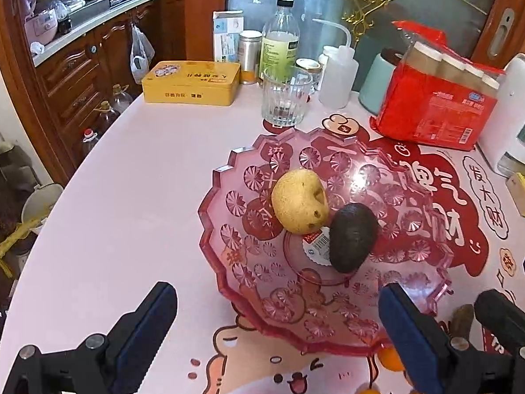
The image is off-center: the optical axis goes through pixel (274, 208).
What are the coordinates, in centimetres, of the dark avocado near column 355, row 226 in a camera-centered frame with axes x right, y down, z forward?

(8.7, 1.5, 28.2)

